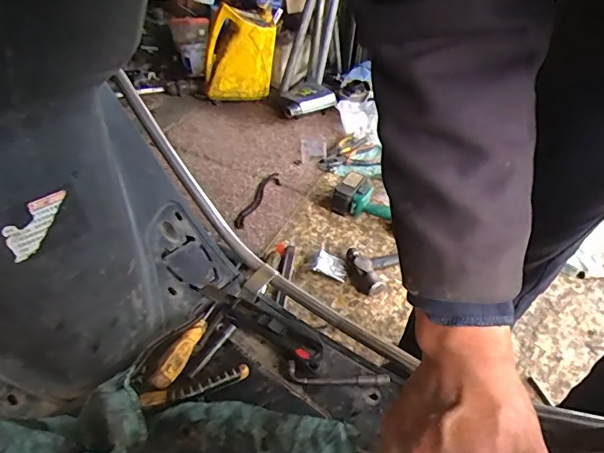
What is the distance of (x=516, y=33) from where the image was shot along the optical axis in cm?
27.5

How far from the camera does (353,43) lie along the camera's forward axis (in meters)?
1.928

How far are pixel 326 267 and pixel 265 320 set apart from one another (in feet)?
1.697

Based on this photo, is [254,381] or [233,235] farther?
[233,235]

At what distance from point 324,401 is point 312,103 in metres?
1.336

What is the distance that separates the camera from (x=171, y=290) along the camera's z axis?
0.586m

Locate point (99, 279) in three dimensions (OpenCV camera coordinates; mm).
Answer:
(-206, 54, 468)

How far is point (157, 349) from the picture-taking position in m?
0.519

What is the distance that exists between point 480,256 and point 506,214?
0.106 ft

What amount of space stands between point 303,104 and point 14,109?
1359 mm

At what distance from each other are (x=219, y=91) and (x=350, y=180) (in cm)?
71.7

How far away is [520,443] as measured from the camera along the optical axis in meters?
0.266

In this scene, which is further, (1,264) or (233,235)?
(233,235)

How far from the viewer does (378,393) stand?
0.499m

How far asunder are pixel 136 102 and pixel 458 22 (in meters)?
0.473

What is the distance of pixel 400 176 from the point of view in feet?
1.031

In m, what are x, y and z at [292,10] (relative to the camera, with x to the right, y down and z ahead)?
(-0.039, -0.872, 1.853)

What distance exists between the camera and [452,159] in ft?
0.949

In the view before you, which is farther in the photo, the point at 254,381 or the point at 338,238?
the point at 338,238

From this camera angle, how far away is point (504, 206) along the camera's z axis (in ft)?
0.940

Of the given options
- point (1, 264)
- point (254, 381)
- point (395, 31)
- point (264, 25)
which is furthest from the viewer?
point (264, 25)

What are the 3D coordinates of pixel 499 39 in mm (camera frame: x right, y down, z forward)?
(118, -112, 275)

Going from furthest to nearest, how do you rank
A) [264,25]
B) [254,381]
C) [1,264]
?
[264,25]
[254,381]
[1,264]
